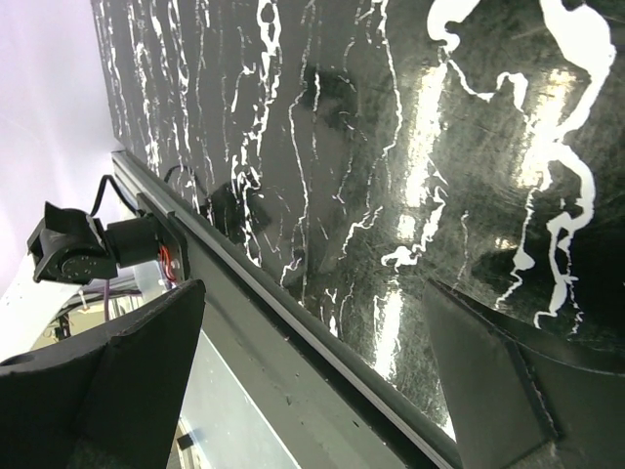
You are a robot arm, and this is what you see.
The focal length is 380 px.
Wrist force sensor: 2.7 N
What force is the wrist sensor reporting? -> The wrist sensor is reporting 2.7 N.
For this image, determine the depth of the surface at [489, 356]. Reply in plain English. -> In camera coordinates, the surface at [489, 356] has a depth of 9.4 cm.
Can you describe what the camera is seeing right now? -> The camera looks past two dark gripper fingers at a glossy black surface with white, marble-like veins and bright light reflections. A dark grey rail runs along its edge, with a black device and some wires attached on the left. Beyond the rail are a pale surface and a cluttered area that is hard to make out.
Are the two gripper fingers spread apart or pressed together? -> The two fingers are spread apart.
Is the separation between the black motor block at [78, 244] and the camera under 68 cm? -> yep
